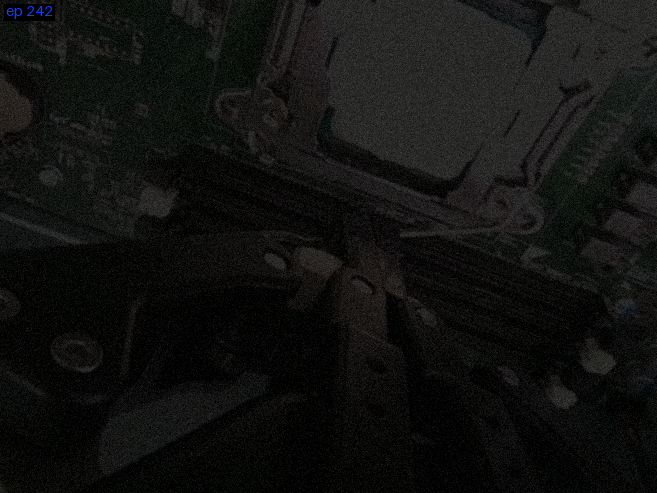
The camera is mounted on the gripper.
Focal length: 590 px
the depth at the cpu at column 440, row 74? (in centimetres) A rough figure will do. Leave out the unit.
15

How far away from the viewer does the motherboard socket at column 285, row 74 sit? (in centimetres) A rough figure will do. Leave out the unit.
16

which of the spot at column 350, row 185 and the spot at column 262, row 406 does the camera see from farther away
spot at column 350, row 185

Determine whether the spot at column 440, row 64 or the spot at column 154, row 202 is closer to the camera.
spot at column 440, row 64

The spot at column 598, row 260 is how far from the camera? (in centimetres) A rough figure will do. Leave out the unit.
18

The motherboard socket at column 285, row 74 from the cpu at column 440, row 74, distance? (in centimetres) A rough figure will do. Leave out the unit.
4

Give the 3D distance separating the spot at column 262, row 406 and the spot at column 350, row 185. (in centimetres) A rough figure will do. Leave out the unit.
11

